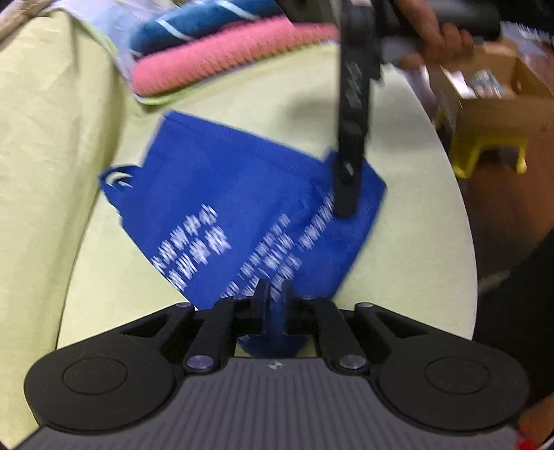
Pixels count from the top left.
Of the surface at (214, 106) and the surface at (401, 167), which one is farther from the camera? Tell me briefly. I think the surface at (214, 106).
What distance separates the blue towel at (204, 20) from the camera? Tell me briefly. It's about 351 millimeters away.
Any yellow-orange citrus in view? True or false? false
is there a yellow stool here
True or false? true
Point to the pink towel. (225, 55)
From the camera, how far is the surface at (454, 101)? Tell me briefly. Approximately 373 millimeters.
